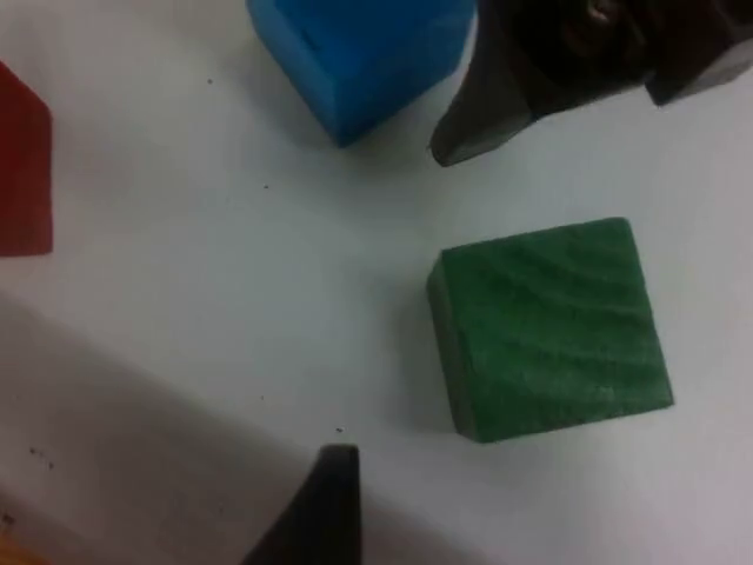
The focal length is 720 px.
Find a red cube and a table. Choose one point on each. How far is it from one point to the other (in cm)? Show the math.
Red cube: pixel (24, 177), depth ≈ 22.4 cm
Table: pixel (237, 296), depth ≈ 22.7 cm
Difference in the image plane ≈ 7.4 cm
Depth difference = 22.7 − 22.4 = 0.3 cm
Straight-line distance = √(difference in the image plane² + depth difference²) = √(7.4² + 0.3²) = 7.4 cm
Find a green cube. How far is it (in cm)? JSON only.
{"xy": [550, 331], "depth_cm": 17.5}
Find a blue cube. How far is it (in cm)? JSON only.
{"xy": [354, 53], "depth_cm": 18.9}
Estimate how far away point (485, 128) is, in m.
0.17
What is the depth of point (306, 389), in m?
0.22
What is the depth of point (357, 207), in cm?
23.1
